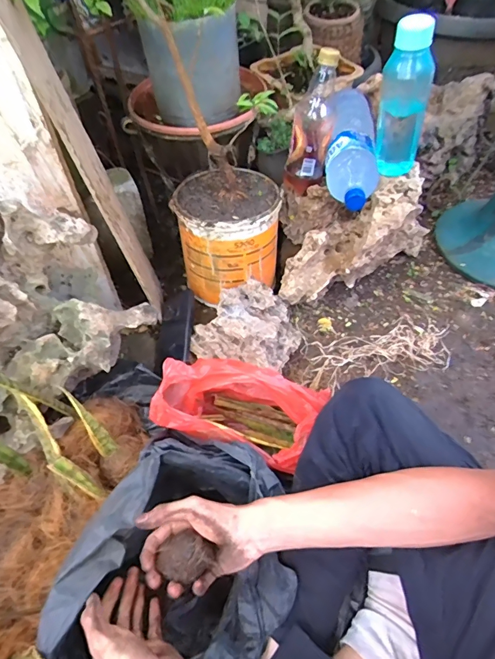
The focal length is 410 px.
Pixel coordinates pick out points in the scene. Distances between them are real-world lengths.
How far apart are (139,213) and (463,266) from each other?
2.216 ft

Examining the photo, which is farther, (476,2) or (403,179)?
(476,2)

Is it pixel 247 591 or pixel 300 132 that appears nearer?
pixel 247 591

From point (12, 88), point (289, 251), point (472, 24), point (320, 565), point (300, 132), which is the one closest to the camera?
point (320, 565)

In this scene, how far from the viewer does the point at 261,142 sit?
754 mm

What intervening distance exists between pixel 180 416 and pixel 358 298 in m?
0.458

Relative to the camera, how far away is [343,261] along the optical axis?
747mm

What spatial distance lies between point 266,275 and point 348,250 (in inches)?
6.14

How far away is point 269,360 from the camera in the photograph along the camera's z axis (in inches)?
26.66

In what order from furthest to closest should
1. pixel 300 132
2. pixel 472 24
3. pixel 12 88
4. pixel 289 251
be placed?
pixel 472 24 > pixel 289 251 > pixel 300 132 > pixel 12 88

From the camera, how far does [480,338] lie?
77.3 cm

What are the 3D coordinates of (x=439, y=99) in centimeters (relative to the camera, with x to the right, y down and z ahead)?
(44.5, -53.5, 95.5)

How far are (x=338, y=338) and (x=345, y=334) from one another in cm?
1.6

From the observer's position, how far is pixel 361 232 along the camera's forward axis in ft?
2.368

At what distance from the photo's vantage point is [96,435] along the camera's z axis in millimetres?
555

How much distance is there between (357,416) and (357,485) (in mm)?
91

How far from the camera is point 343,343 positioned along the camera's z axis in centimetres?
77.0

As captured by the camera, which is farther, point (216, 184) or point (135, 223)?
point (135, 223)

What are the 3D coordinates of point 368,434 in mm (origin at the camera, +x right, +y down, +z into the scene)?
(147, 128, 501)

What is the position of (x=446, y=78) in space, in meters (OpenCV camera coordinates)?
(0.585, -0.741, 1.211)

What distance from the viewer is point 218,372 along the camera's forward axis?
1.937 feet

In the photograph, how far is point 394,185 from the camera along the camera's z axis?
0.707 m

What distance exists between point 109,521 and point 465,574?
39.4cm
